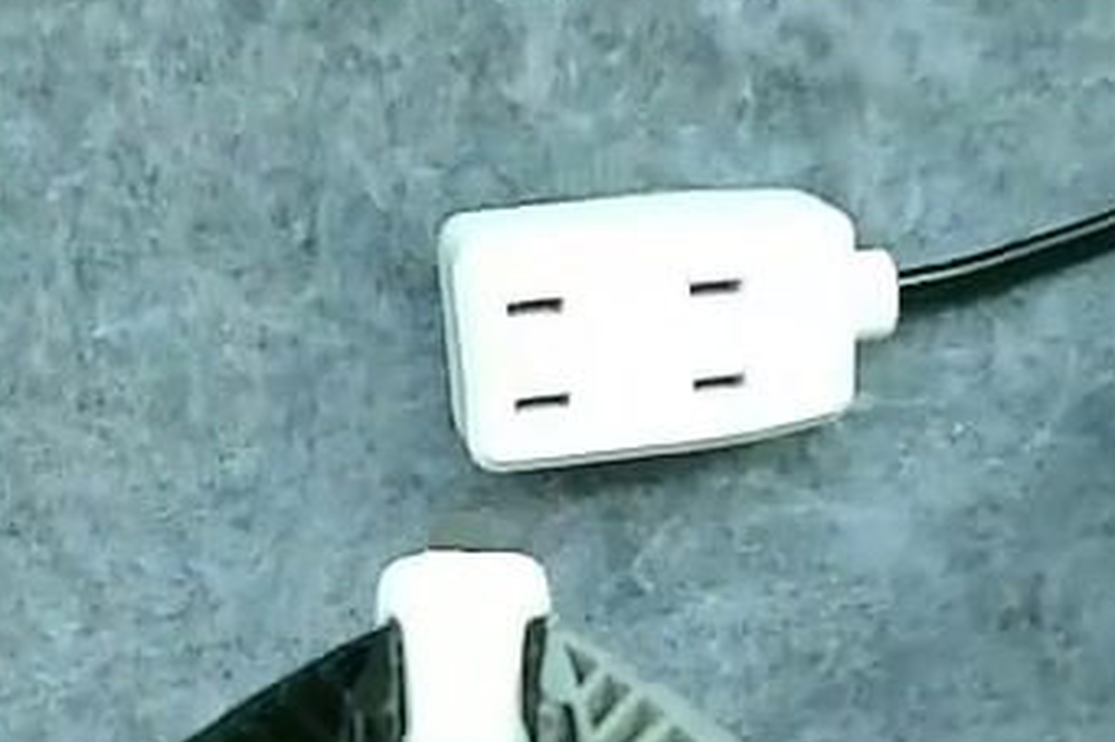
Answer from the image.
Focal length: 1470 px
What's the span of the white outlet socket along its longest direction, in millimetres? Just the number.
60

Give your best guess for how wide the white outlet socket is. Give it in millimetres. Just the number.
33

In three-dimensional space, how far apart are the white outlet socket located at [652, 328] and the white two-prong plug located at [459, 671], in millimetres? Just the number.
62

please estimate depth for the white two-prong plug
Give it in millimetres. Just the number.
136

